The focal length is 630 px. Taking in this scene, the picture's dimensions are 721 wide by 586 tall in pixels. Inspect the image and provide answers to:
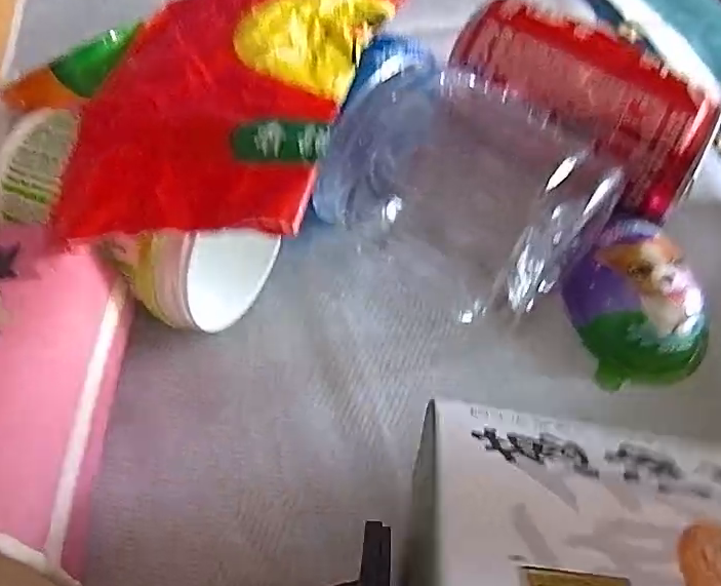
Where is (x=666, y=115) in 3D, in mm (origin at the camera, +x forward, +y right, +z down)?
(186, 100, -62)

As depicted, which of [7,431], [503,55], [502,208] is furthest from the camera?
[503,55]

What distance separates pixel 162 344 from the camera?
0.192 meters

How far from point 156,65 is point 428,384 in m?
0.121

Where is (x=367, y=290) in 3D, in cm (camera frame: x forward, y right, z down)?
(20.4, 0.2, -0.1)

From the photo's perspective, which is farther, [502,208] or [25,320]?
[502,208]

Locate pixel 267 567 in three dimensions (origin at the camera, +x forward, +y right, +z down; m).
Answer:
(0.154, -0.026, 0.072)

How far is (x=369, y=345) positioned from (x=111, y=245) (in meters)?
0.083

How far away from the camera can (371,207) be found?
0.179 m

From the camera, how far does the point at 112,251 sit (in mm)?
159

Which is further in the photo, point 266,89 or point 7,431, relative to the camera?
point 266,89

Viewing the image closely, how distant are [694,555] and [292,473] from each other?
0.111 meters

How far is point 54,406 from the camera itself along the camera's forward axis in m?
0.125

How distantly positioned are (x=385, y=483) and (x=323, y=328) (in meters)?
0.053

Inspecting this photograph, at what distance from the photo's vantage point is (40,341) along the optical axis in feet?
0.426

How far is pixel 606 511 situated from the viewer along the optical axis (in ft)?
0.326

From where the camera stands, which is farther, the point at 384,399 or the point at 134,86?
the point at 384,399

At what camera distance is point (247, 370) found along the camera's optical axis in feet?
0.615

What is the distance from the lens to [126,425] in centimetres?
17.6

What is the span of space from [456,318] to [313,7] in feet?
0.346

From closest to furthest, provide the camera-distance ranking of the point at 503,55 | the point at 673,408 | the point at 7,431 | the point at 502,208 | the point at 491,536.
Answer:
1. the point at 491,536
2. the point at 7,431
3. the point at 502,208
4. the point at 673,408
5. the point at 503,55

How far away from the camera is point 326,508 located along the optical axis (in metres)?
0.164

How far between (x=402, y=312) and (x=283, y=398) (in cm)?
4.7
